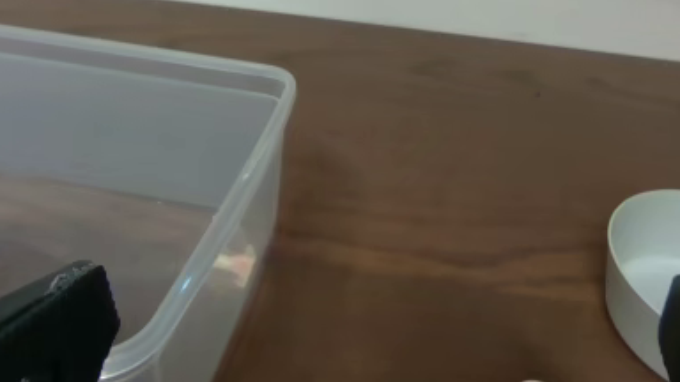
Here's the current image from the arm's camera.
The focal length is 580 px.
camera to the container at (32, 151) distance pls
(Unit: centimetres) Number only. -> 35.2
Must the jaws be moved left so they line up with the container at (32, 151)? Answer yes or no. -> Yes.
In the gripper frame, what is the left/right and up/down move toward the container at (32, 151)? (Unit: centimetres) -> left by 21.5; down by 10.0
